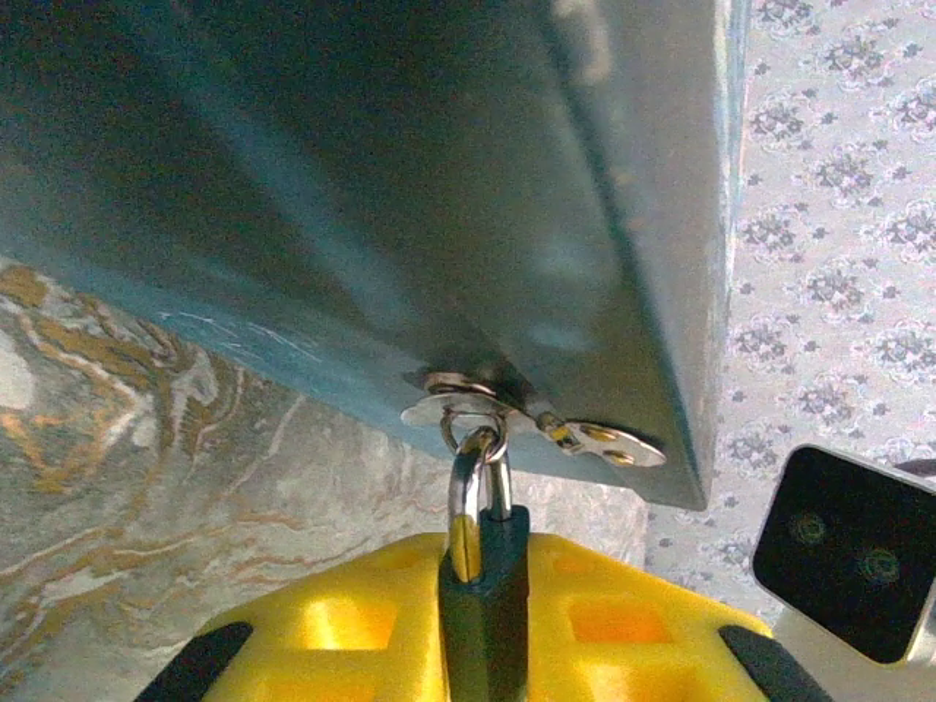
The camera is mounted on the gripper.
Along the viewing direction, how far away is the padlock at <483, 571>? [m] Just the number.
0.080
